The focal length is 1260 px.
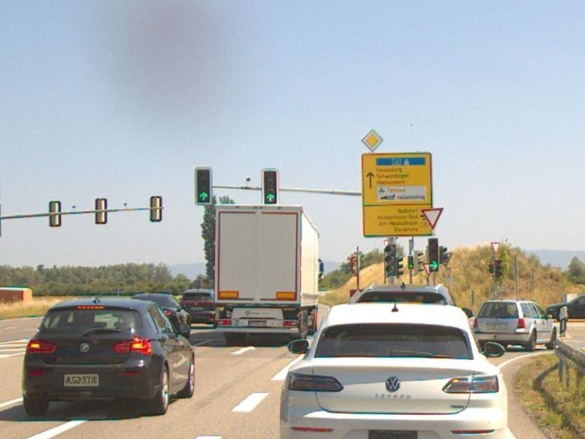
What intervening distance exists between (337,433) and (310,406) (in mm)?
281

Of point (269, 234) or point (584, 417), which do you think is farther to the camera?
point (269, 234)

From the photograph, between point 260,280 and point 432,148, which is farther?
point 432,148

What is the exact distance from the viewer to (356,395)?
9.22 metres

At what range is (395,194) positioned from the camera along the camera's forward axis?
47381 millimetres

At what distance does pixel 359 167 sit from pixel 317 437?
125 ft

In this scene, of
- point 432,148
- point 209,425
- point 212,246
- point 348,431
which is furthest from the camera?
point 432,148

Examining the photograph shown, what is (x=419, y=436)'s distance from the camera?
357 inches

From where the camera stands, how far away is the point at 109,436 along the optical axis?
44.9 ft

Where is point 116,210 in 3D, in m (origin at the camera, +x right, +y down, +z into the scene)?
(-9.58, -0.43, 70.61)

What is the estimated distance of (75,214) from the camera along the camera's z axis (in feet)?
231

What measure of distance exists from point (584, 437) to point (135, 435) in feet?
16.3

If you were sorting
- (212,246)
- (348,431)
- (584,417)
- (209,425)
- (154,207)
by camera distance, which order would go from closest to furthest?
(348,431), (209,425), (584,417), (212,246), (154,207)

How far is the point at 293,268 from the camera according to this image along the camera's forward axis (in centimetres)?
3682

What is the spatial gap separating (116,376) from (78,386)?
487mm

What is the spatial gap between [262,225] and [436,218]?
9670 mm

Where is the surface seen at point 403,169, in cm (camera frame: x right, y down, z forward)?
(418, -178, 4741)

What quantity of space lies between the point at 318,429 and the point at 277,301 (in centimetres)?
2767

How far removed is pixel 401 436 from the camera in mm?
9089

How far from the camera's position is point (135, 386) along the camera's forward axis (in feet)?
49.7

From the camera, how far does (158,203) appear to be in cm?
7084

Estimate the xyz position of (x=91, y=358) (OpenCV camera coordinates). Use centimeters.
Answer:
(-237, 157, 1511)

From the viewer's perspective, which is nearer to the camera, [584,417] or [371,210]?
[584,417]
